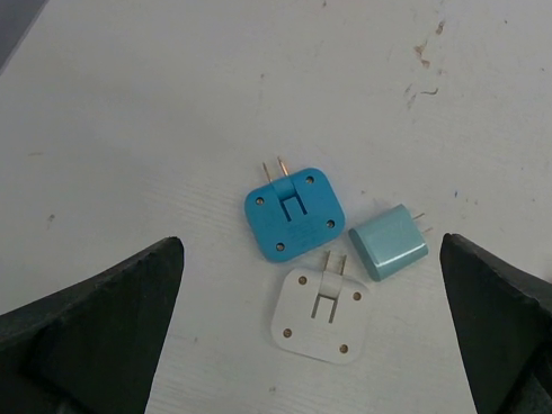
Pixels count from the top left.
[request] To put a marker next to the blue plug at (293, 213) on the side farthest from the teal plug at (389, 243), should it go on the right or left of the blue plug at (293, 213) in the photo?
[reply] left
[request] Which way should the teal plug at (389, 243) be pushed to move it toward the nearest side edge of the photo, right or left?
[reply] right
